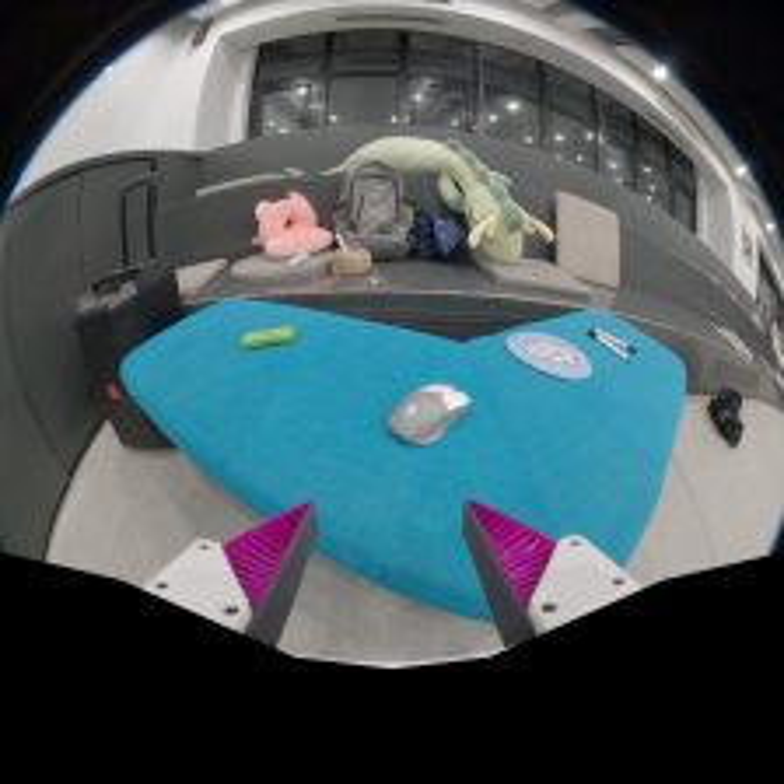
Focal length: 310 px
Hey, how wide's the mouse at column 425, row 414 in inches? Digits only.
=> 2.5
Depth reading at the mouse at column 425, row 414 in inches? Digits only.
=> 14.9
